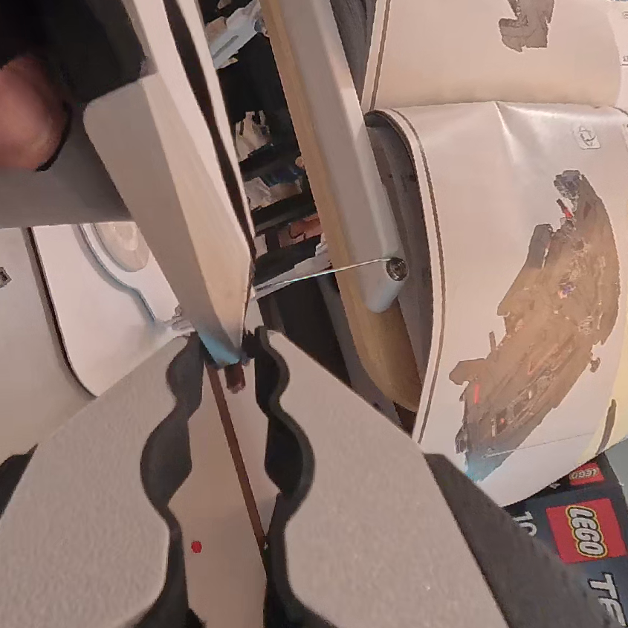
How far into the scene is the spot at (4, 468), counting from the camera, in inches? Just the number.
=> 3.2
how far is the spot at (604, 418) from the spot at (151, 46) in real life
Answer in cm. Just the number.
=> 36.3
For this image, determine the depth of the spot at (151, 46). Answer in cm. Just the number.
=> 10.2
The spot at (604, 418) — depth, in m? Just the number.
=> 0.386
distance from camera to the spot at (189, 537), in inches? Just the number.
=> 14.5
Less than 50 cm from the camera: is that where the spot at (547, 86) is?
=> Yes.
